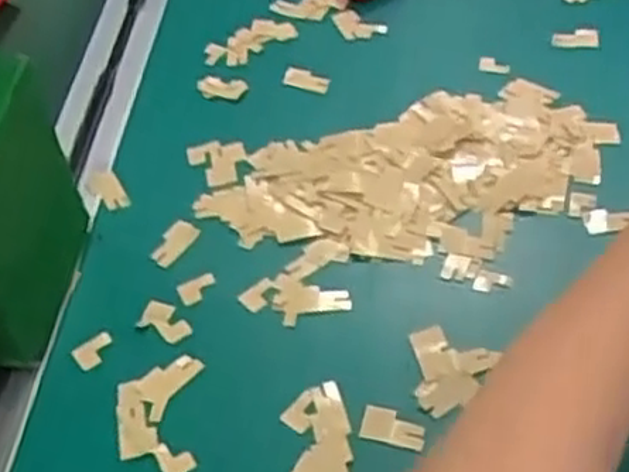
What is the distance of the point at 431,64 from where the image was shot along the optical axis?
579 mm

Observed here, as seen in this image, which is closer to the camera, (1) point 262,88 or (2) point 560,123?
(2) point 560,123

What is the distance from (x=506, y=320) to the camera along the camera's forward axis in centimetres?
44.0

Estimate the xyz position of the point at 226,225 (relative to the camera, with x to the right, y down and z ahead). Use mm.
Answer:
(-44, -5, 489)

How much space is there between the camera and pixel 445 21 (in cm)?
60.3

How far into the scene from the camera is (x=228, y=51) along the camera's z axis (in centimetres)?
58.7

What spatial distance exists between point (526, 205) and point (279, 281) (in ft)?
0.427

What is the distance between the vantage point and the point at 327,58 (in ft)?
1.907

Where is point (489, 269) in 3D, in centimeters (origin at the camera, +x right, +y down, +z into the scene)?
(8.5, 1.6, 45.6)

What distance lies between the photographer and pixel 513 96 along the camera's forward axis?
1.751ft

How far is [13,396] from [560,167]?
290 mm

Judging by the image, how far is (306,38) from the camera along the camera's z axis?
1.935ft

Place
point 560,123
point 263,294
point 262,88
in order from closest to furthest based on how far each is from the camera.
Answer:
point 263,294 < point 560,123 < point 262,88

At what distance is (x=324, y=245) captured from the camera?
47.2 centimetres

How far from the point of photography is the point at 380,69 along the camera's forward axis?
578 mm

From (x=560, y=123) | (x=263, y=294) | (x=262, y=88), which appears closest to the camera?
(x=263, y=294)

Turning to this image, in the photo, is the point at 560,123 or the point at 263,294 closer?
the point at 263,294

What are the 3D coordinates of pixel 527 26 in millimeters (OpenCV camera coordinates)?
(134, -132, 596)

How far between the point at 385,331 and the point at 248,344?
0.208 feet

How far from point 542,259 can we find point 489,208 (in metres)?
0.040

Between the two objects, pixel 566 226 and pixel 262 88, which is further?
pixel 262 88

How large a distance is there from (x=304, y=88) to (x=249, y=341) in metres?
0.181

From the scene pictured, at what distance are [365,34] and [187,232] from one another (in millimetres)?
190
